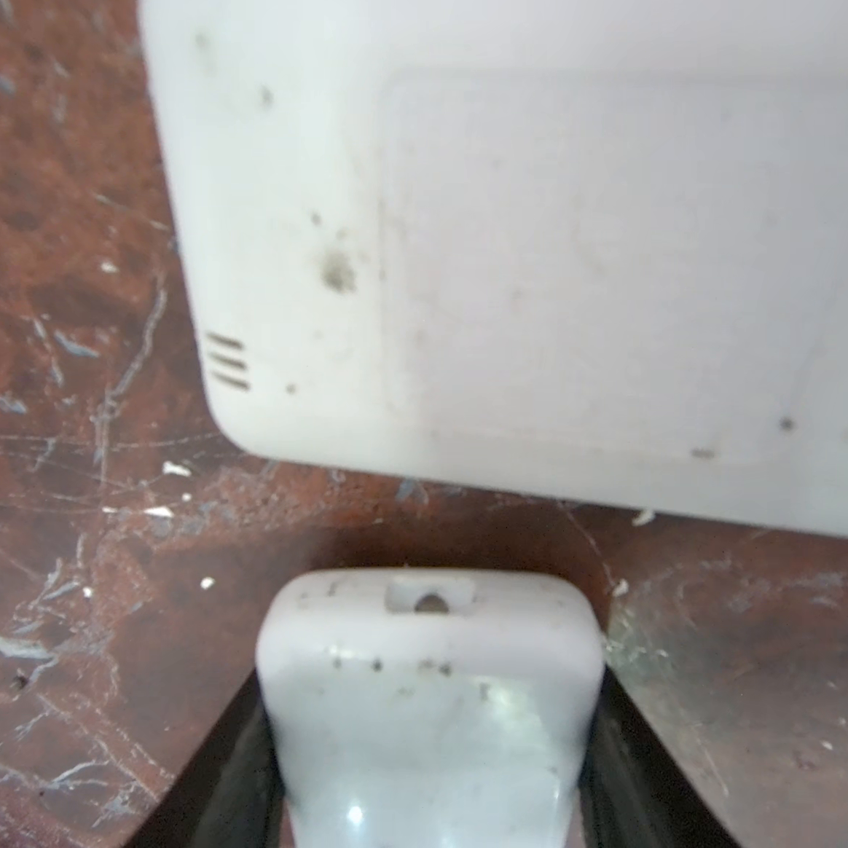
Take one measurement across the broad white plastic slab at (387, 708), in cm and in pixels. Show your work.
True size ≈ 5.1 cm
Edge pixels: (266, 708), (594, 708)
Size in the image = 594 - 266 = 328 px
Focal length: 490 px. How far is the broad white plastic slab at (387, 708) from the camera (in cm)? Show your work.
Depth = focal length · true size / size in the image = 490 · 5.1 / 328 = 7.6 cm
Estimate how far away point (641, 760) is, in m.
0.074
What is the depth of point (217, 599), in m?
0.102
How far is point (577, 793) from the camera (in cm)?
8.9
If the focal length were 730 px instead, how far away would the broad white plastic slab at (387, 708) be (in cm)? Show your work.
Depth = focal length · true size / size in the image = 730 · 5.1 / 328 = 11.4 cm
